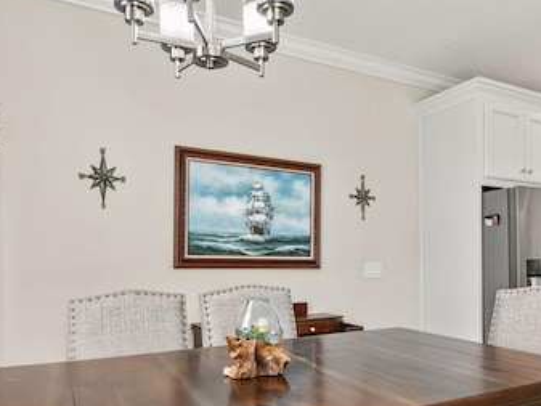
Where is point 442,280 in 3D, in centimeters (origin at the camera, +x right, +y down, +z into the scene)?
(146, 65, 380)

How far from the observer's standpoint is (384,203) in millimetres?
3937

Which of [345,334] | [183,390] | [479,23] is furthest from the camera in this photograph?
[479,23]

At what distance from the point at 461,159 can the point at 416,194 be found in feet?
1.71

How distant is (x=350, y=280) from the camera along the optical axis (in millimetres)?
3686

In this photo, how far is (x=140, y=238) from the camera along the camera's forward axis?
3.03 metres

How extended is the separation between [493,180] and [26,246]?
3305 millimetres

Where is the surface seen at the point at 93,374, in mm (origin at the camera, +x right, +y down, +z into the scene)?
(-556, 549, 1479)

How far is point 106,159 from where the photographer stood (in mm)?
3004

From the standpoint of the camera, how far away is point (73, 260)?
285 centimetres

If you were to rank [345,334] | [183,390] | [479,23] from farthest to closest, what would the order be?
[479,23]
[345,334]
[183,390]

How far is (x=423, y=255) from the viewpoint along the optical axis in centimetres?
401

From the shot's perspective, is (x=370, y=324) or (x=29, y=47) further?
(x=370, y=324)

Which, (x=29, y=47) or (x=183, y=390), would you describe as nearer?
(x=183, y=390)

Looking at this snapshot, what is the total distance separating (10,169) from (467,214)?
124 inches

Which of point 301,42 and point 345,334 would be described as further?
point 301,42

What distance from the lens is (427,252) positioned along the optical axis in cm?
397

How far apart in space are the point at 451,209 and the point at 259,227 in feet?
5.35

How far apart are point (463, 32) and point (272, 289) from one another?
2.41 m

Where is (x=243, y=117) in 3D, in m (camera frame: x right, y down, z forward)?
(-0.18, -0.59, 3.45)

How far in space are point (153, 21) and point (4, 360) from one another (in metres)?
2.25

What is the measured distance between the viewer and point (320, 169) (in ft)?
12.1

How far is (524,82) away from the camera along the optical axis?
430 centimetres
